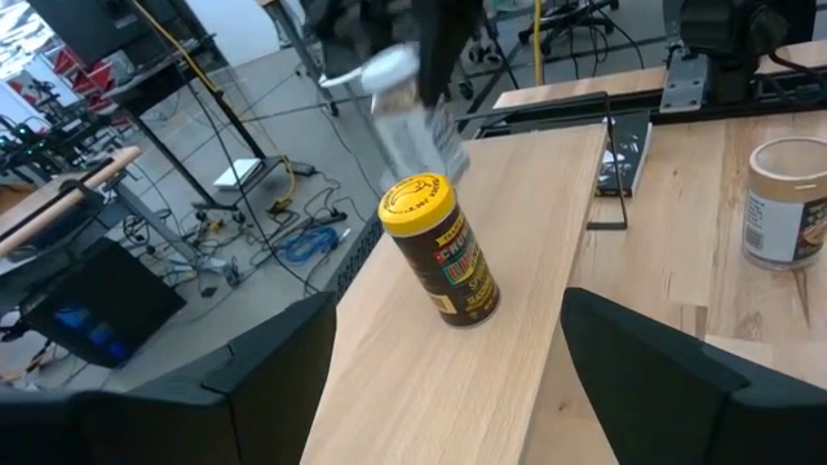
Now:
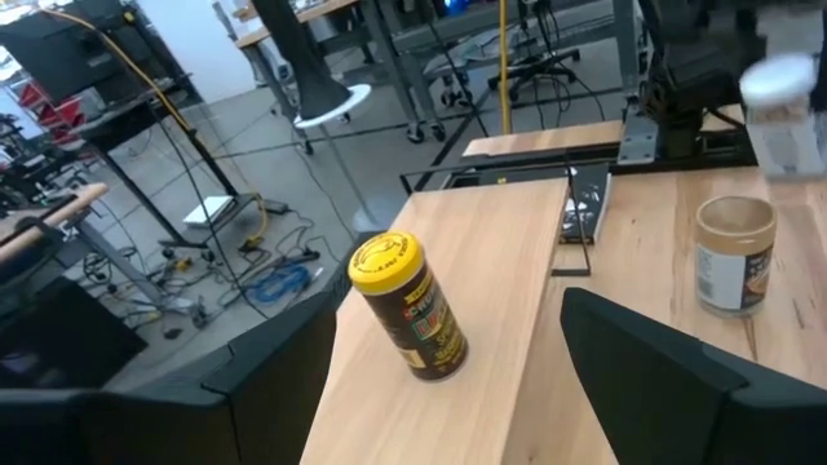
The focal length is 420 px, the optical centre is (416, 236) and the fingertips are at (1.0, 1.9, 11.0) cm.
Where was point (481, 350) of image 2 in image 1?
[513, 299]
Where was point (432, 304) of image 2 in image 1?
[464, 247]
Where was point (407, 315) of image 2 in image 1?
[439, 258]
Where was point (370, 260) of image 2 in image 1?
[400, 201]
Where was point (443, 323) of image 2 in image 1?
[475, 268]
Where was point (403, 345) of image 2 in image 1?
[434, 290]
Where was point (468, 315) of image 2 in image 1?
[499, 264]
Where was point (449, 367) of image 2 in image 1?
[480, 313]
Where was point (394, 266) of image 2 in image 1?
[425, 206]
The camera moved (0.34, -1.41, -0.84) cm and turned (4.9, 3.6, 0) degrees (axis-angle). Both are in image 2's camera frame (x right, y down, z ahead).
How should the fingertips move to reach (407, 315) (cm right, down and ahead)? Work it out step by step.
In image 1: (439, 258)
Lens distortion: small
Without the rotation = (439, 258) rotated by (-4.9, -3.6, 0) degrees = (413, 294)
Parallax in y = 294 - 315 = -21 px
Pixels from centre = 294 - 236 = 58 px
Depth = (focal length * move down - pixels from centre * move ahead) / parallax = (420 * (-1.41) - 58 * (-0.84)) / (-21) = (-592.2 - (-48.72)) / (-21) = -543.48 / (-21) = 25.9 cm
Right of the camera = (x - centre x) * depth / focal length = (407 - 416) * 25.9 / 420 = -0.6 cm
Down from the camera = (y - centre y) * depth / focal length = (315 - 236) * 25.9 / 420 = 4.9 cm
Offset = (right, down, depth) - fingertips = (-0.6, 4.9, 25.9) - (1.0, 1.9, 11.0) = (-1.6, 3.0, 14.9) cm
Between the fingers? no
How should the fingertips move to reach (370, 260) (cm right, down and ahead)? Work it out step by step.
In image 1: (400, 201)
Lens distortion: small
Without the rotation = (400, 201) rotated by (-4.9, -3.6, 0) degrees = (374, 237)
Parallax in y = 237 - 260 = -23 px
Pixels from centre = 237 - 236 = 1 px
Depth = (focal length * move down - pixels from centre * move ahead) / parallax = (420 * (-1.41) - 1 * (-0.84)) / (-23) = (-592.2 - (-0.84)) / (-23) = -591.36 / (-23) = 25.7 cm
Right of the camera = (x - centre x) * depth / focal length = (370 - 416) * 25.7 / 420 = -2.8 cm
Down from the camera = (y - centre y) * depth / focal length = (260 - 236) * 25.7 / 420 = 1.5 cm
Offset = (right, down, depth) - fingertips = (-2.8, 1.5, 25.7) - (1.0, 1.9, 11.0) = (-3.8, -0.4, 14.7) cm
Between the fingers? no
